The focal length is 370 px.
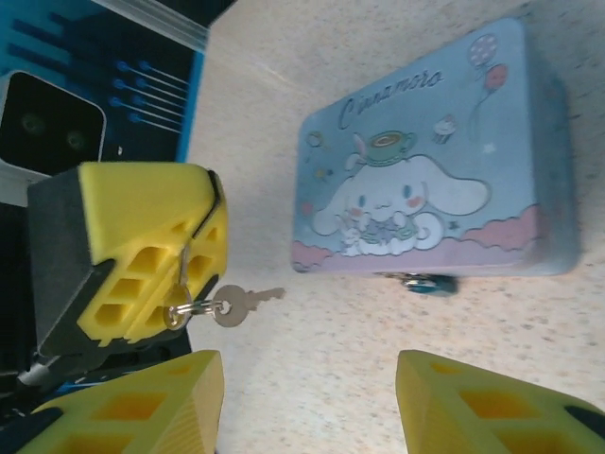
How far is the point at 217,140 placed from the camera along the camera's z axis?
622 millimetres

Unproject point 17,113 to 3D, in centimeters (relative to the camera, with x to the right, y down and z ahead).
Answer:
(-11.9, -4.8, 15.2)

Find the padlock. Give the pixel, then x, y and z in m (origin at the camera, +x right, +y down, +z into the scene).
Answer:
(425,282), at (0.080, 0.034, 0.242)

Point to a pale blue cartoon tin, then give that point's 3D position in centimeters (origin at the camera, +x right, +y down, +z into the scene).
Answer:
(444,124), at (7.8, -5.9, 20.3)

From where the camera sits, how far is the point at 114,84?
711 mm

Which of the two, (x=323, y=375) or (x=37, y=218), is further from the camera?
(x=323, y=375)

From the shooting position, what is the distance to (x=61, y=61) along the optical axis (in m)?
0.655

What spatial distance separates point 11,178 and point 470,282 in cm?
26.4

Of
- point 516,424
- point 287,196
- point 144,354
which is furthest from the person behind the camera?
point 287,196

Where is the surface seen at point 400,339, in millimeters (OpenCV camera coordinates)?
(76, 85, 290)

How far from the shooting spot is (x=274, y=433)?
0.386m

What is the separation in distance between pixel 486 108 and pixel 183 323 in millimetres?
175

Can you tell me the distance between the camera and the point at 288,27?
0.502m

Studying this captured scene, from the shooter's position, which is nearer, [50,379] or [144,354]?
[50,379]

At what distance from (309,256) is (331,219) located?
3.3 cm

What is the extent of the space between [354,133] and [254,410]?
329 mm

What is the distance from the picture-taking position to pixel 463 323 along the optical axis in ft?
0.832

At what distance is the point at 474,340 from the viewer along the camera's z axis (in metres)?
0.246

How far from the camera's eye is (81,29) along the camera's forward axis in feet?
2.206
